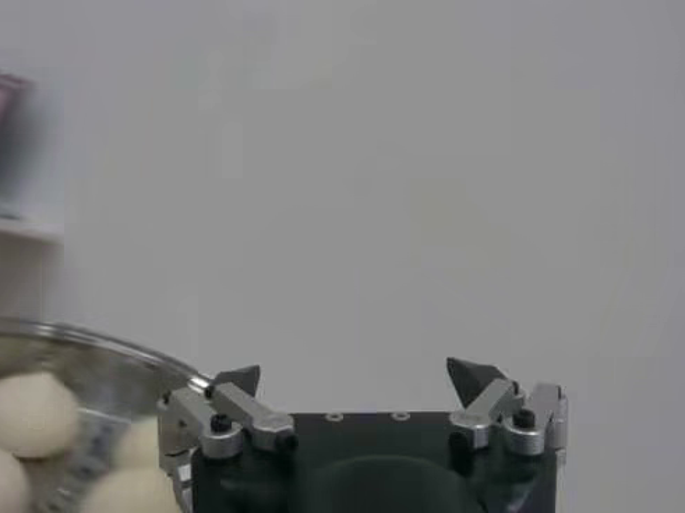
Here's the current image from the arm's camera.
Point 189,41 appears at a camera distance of 85.2 cm.
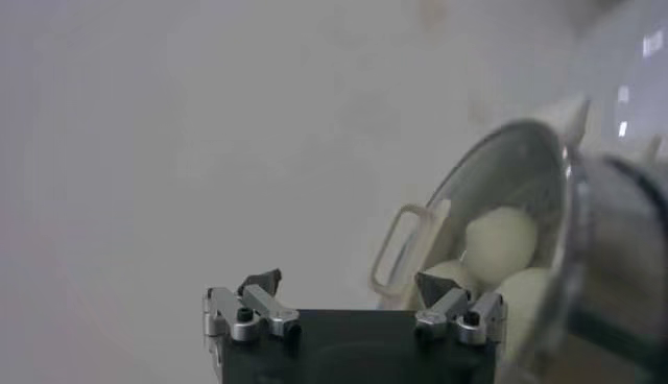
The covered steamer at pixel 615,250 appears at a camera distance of 19.9 cm.
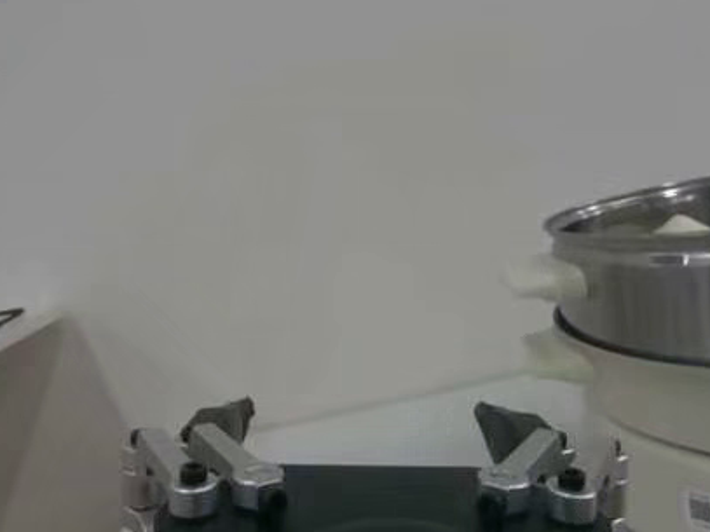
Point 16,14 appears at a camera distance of 62.3 cm.
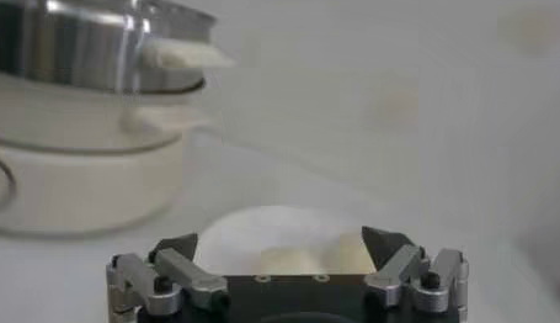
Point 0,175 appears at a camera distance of 27.5 cm.
